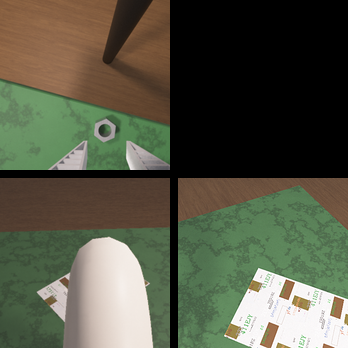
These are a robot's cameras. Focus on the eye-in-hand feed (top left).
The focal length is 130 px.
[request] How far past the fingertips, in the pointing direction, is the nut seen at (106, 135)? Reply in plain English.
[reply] In the pointing direction, the distance still to close between the jaws and the nut seen at (106, 135) is 0.088 metres.
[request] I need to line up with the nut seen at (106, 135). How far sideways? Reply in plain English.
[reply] Centering the tool tip on the nut seen at (106, 135) calls for a sideways translation of 0.007 metres right.
